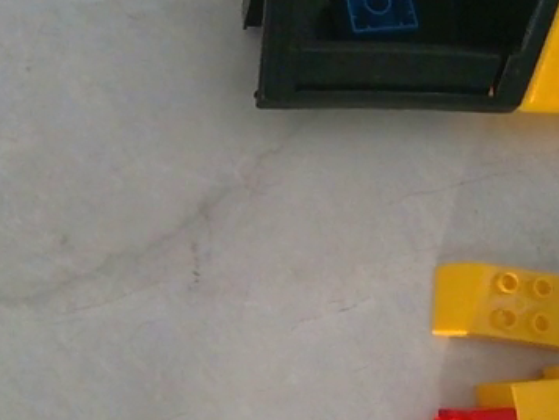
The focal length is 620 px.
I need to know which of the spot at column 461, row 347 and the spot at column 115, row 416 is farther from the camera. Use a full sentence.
Ranking the spot at column 461, row 347 and the spot at column 115, row 416 by depth, the farther comes out as the spot at column 461, row 347.
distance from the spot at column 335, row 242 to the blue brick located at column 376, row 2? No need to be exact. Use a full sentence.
From the spot at column 335, row 242 to the blue brick located at column 376, row 2 it is 11 cm.
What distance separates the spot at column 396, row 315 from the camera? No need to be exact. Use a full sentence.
In this image, the depth of the spot at column 396, row 315 is roughly 28 cm.
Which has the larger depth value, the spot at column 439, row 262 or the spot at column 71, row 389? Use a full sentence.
Comparing how far the spot at column 439, row 262 and the spot at column 71, row 389 are from the camera, the farther is the spot at column 439, row 262.
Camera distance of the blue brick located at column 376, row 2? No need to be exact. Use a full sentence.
The blue brick located at column 376, row 2 has a depth from the camera of 30 cm.
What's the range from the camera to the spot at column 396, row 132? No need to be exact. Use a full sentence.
The distance between the lens and the spot at column 396, row 132 is 31 cm.
